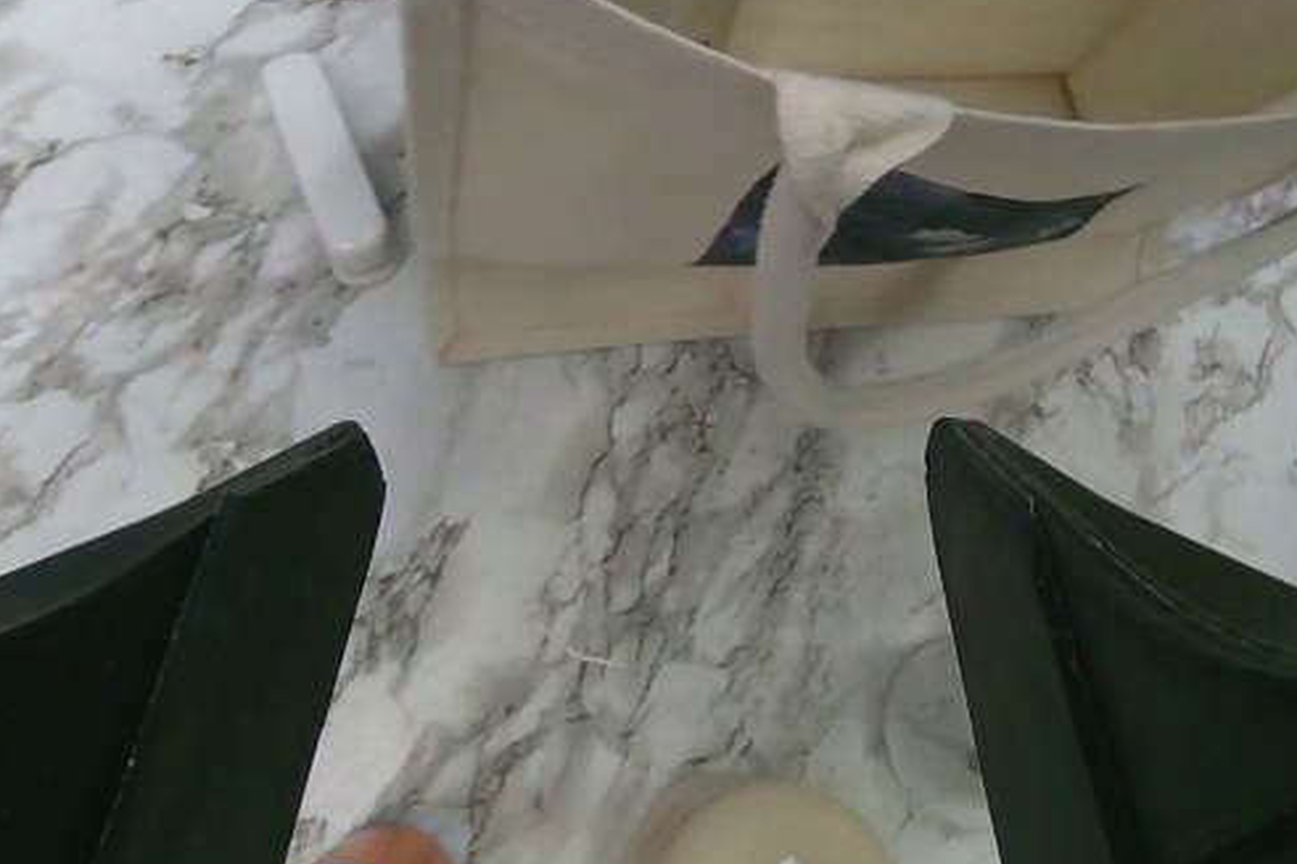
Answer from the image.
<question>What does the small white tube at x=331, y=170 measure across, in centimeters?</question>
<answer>Edge to edge, the small white tube at x=331, y=170 spans 2.8 cm.</answer>
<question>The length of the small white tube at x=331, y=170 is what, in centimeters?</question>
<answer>Based on the photo, the length of the small white tube at x=331, y=170 is estimated at 11.0 cm.</answer>
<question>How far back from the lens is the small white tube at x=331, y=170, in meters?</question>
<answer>Seen from the camera, the small white tube at x=331, y=170 lies at a depth of 0.440 m.</answer>
